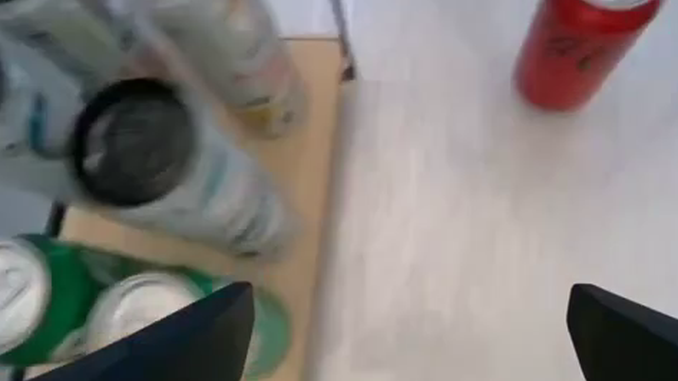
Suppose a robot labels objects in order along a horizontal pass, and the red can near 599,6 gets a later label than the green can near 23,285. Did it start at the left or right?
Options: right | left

left

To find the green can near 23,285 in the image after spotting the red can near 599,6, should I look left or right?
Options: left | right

left

